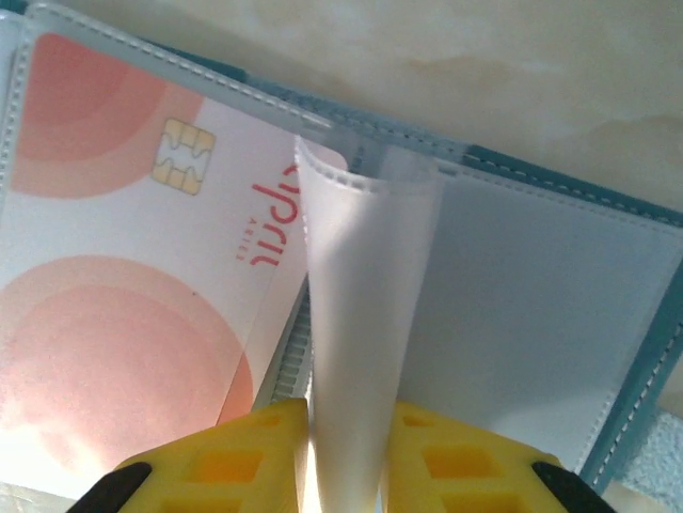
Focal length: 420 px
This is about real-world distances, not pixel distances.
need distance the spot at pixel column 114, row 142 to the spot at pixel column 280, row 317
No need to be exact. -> Around 46 millimeters
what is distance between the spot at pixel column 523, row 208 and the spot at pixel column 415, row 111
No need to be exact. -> Around 30 millimeters
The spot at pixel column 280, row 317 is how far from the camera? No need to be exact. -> Around 88 millimeters
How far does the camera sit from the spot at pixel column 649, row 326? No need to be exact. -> Around 93 millimeters
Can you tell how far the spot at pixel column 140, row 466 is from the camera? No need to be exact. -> Around 63 millimeters
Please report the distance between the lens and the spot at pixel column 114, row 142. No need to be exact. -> Around 78 millimeters
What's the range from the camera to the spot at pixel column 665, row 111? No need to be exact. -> Around 82 millimeters
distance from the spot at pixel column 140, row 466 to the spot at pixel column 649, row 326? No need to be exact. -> Around 105 millimeters
